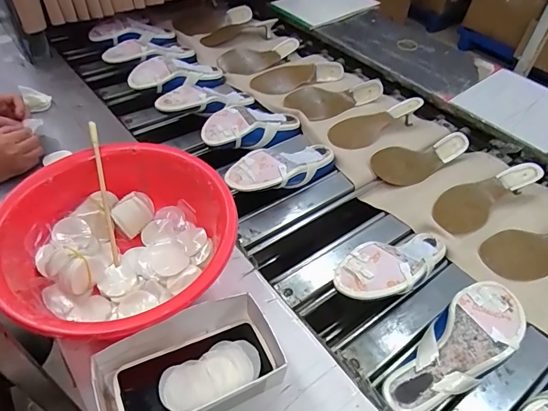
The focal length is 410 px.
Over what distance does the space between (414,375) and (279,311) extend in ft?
0.598

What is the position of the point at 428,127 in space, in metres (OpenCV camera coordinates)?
(0.352, -0.179, 0.925)

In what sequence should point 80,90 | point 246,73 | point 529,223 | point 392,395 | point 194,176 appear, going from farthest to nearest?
point 246,73
point 80,90
point 529,223
point 194,176
point 392,395

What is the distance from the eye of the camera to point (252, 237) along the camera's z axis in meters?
0.666

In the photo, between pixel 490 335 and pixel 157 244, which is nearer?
pixel 490 335

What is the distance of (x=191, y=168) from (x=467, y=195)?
1.670 ft

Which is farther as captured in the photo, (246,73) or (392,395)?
(246,73)

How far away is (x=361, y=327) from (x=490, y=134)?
0.561 m

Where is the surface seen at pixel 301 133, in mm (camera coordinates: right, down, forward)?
(59, -154, 870)

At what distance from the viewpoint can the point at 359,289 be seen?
0.543m

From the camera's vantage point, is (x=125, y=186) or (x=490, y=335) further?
(x=125, y=186)

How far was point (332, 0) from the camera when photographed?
1.362 meters

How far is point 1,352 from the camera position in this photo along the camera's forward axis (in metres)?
0.453

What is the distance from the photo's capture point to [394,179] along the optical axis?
0.793m

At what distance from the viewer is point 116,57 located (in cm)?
96.5

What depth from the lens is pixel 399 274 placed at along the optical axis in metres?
0.548

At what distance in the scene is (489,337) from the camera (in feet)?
1.605

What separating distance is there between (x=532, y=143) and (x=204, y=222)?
0.700m

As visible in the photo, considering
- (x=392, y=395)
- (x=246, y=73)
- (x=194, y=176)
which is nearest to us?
(x=392, y=395)

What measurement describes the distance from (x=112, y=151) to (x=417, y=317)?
0.495 metres

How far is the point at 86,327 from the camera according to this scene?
0.403 meters

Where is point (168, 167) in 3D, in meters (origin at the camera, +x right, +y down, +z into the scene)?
(-0.153, -0.056, 0.589)

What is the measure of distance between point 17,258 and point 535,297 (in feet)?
2.365
